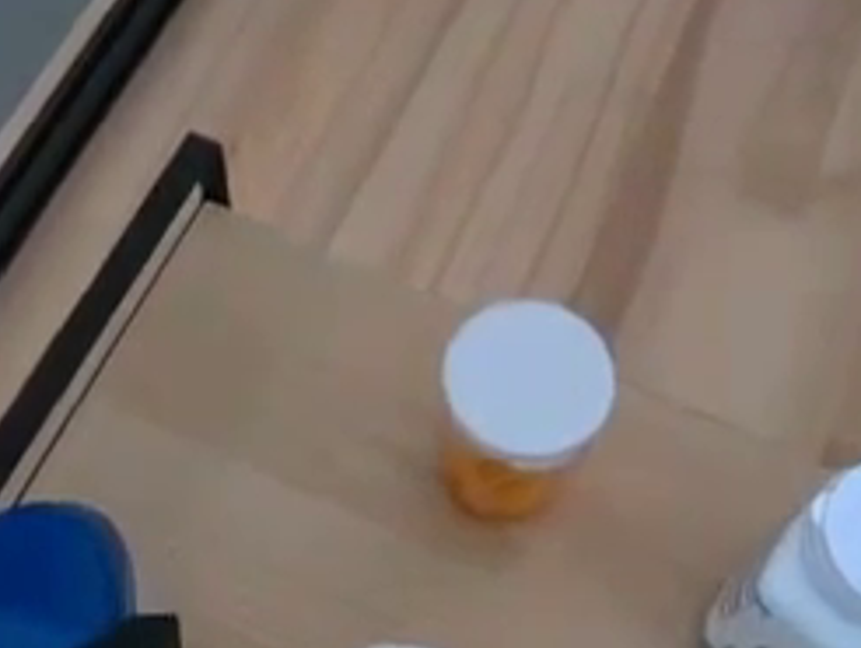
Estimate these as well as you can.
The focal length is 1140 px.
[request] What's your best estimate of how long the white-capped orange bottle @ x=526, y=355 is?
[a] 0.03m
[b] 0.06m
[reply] [b] 0.06m
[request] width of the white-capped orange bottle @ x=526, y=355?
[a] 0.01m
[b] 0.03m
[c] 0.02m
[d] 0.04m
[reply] [d] 0.04m
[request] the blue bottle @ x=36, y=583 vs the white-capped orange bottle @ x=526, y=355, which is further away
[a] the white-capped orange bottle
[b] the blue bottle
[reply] [a] the white-capped orange bottle
